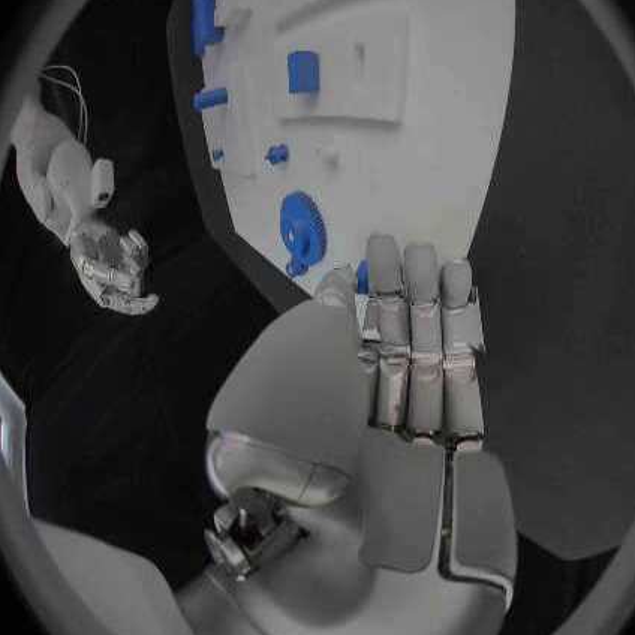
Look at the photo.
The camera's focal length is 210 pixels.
Prompt: Quick one: the spot at column 169, row 198 or the spot at column 202, row 412, which is farther out from the camera? Reply in plain English.
Response: The spot at column 169, row 198.

Prompt: What is the true 3D distance from the spot at column 491, row 336 to the spot at column 229, row 271? Reply in plain English.
Response: It's about 40.0 inches.

Prompt: How far from the camera would you say the spot at column 196, row 165 is? Reply in plain English.
Response: Estimated at 17.1 inches.

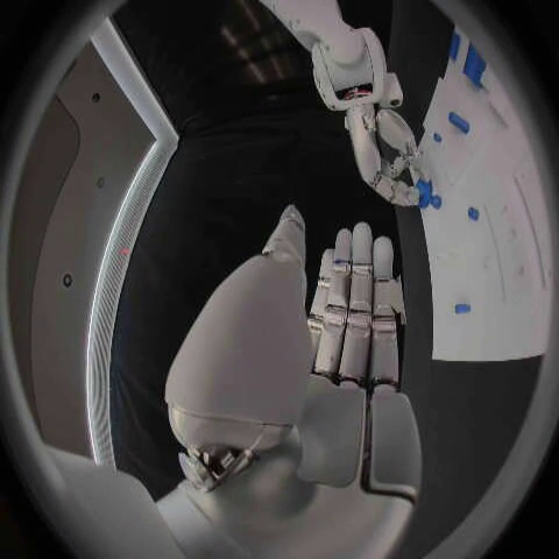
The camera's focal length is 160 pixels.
Prompt: Quick one: the spot at column 165, row 365 or the spot at column 156, row 296, which is farther out from the camera? Reply in plain English.
Response: The spot at column 156, row 296.

Prompt: What is the true 3D distance from the spot at column 165, row 365 to the spot at column 235, row 179? Reply in plain English.
Response: It's about 35.5 inches.

Prompt: How far from the camera would you say the spot at column 235, row 179 is? Reply in plain English.
Response: Estimated at 34.7 inches.

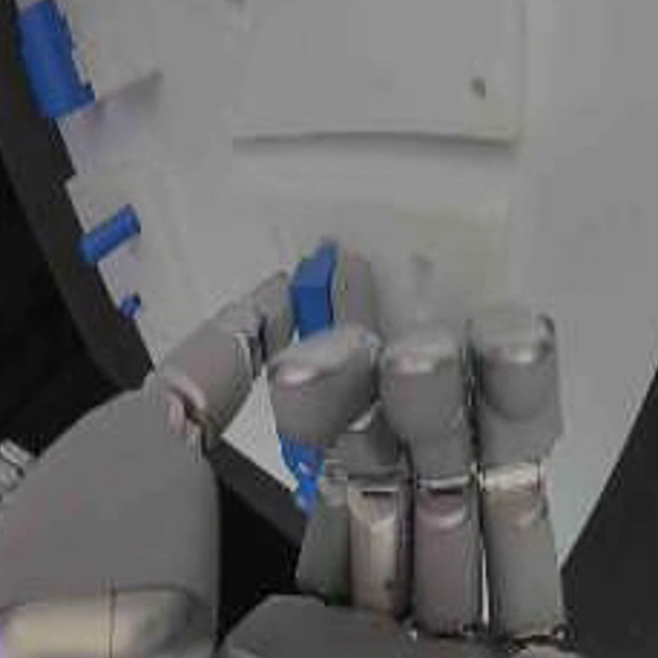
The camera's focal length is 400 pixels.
Prompt: Quick one: the spot at column 4, row 395 or the spot at column 277, row 162, which is farther out from the camera? Reply in plain English.
Response: The spot at column 4, row 395.

Prompt: What is the true 3D distance from the spot at column 268, row 248 to the spot at column 326, row 145? Reply in plain English.
Response: It's about 2.0 inches.

Prompt: How far from the camera would you say the spot at column 70, row 354 is? Reply in plain English.
Response: Estimated at 43.7 inches.

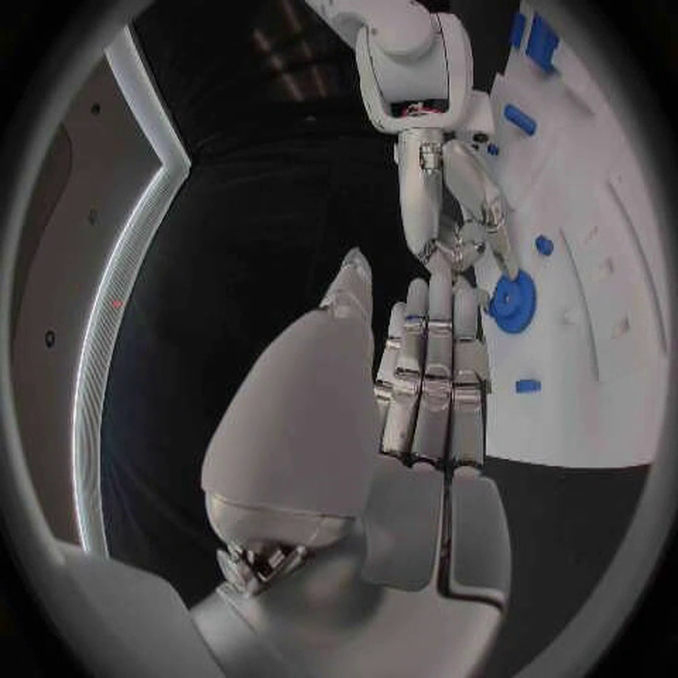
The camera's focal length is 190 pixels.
Prompt: Quick one: the spot at column 185, row 355 or the spot at column 369, row 189, which is farther out from the camera? Reply in plain English.
Response: The spot at column 369, row 189.

Prompt: What is the true 3D distance from the spot at column 233, row 294 to the spot at column 369, row 189? Reply in plain English.
Response: It's about 29.1 inches.

Prompt: How far from the camera would you say the spot at column 389, row 252 is? Reply in plain English.
Response: Estimated at 29.2 inches.

